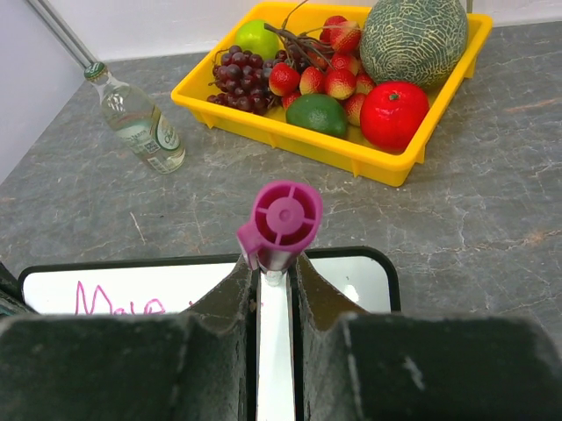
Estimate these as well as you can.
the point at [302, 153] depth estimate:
44.2 centimetres.
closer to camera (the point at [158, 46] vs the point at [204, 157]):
The point at [204, 157].
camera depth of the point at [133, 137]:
44.5 centimetres.
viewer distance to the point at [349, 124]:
44.8 centimetres.
